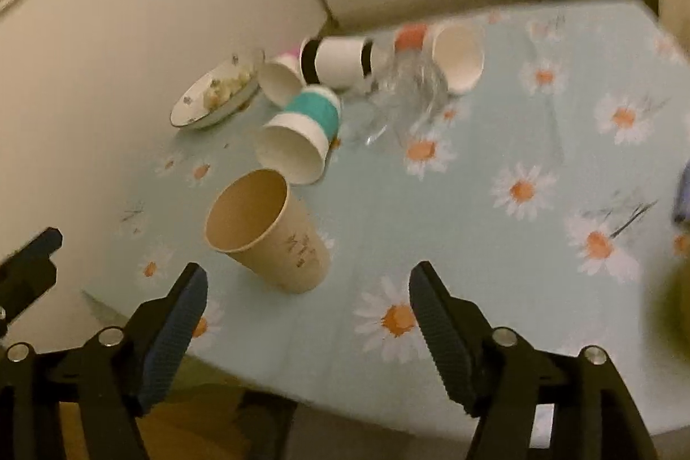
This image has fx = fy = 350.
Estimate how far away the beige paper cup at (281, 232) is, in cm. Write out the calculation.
Actual size ≈ 9.9 cm
Edges: (219, 195), (329, 261)
Apparent size = √((329 − 219)² + (261 − 195)²) = 128 px
Depth = focal length × actual size / apparent size = 350 × 9.9 / 128 = 27.1 cm
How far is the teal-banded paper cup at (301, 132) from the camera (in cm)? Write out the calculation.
Actual size ≈ 6.1 cm
Edges: (269, 122), (330, 142)
Apparent size = √((330 − 269)² + (142 − 122)²) = 64 px
Depth = focal length × actual size / apparent size = 350 × 6.1 / 64 = 33.4 cm
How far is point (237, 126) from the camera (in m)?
0.506
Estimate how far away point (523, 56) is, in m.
0.311
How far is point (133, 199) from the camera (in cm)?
53.3
